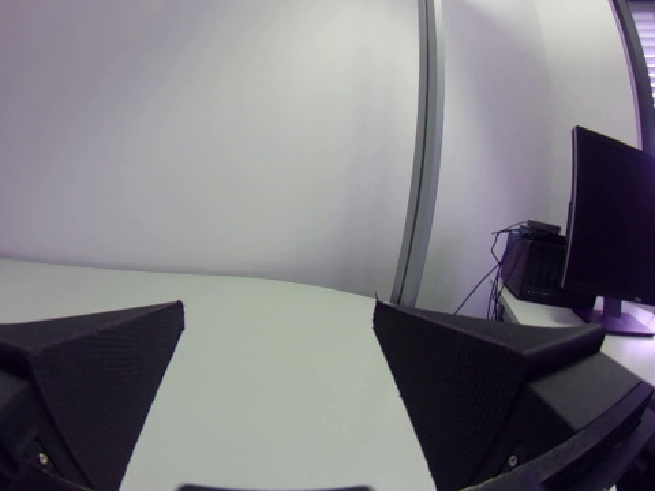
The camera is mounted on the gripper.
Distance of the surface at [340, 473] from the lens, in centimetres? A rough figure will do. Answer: That's 24 centimetres.
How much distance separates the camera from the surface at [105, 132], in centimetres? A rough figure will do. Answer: 55 centimetres, roughly.
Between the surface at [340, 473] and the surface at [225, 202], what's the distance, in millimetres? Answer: ~645 millimetres
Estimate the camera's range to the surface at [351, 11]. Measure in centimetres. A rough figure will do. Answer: It's 74 centimetres away.
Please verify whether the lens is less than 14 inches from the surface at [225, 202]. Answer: No.
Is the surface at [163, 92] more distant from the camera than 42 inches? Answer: No.
